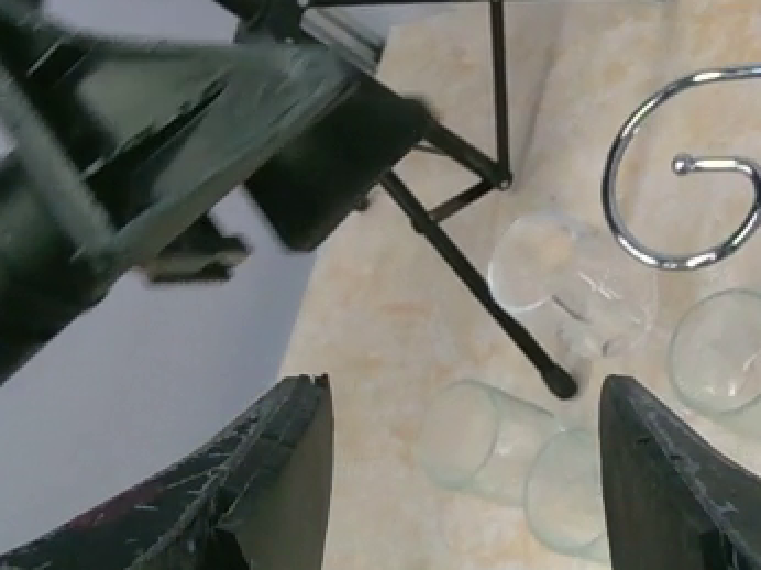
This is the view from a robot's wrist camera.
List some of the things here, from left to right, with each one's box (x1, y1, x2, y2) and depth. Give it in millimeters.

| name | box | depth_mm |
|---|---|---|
| clear drinking glass | [416, 381, 561, 506] | 705 |
| clear drinking glass | [523, 429, 609, 561] | 646 |

